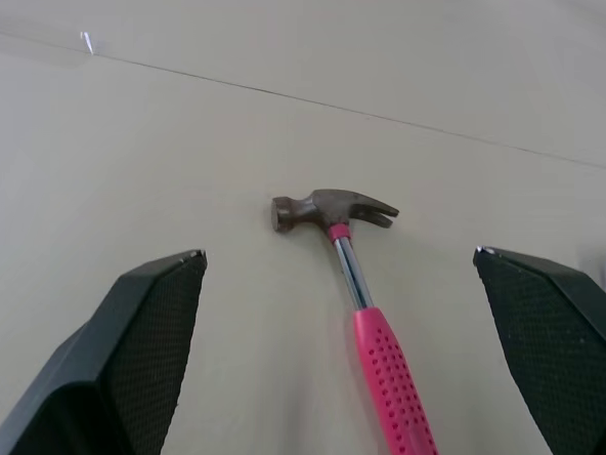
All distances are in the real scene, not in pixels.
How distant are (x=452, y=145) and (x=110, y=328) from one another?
0.288m

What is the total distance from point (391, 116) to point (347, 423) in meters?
0.225

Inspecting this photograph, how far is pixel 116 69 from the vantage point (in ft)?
1.025

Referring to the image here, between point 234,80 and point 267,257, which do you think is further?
point 234,80

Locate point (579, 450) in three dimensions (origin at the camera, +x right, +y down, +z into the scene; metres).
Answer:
(0.045, 0.036, 0.063)

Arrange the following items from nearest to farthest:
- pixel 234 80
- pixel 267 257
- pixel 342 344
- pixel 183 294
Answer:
pixel 183 294 → pixel 342 344 → pixel 267 257 → pixel 234 80

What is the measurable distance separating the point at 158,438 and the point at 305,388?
124 millimetres

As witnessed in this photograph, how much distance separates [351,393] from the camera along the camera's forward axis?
186 millimetres

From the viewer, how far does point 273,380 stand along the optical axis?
0.187 meters

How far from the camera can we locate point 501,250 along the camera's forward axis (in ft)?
0.307

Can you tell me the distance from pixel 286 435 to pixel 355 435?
0.031m

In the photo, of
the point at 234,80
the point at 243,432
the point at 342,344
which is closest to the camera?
the point at 243,432

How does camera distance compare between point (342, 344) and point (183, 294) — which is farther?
point (342, 344)

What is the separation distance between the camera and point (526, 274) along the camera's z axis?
0.254ft

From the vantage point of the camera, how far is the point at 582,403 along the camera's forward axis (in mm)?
62

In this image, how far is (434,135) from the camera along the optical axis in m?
0.303

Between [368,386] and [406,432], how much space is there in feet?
0.089

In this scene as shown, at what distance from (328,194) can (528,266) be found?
0.167 metres

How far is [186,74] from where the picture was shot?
0.316 meters

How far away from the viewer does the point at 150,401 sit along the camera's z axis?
0.226 feet

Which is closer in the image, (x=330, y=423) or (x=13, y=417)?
(x=13, y=417)

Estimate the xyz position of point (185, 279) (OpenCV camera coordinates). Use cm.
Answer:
(-2.6, 1.1, 8.8)

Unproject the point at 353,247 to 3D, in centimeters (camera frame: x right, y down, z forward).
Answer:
(3.0, 1.2, 23.3)
